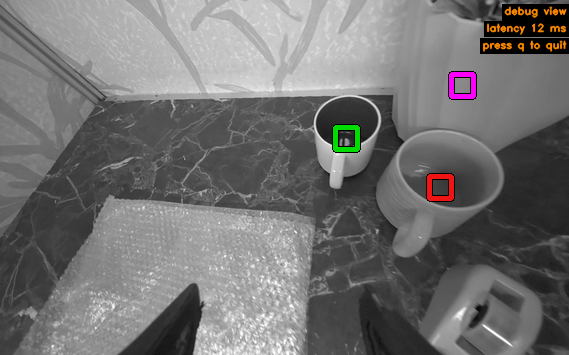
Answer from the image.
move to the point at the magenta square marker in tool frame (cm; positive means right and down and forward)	17, -8, 14
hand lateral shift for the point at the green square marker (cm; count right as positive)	11
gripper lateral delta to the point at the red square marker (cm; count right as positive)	22
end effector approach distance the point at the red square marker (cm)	18
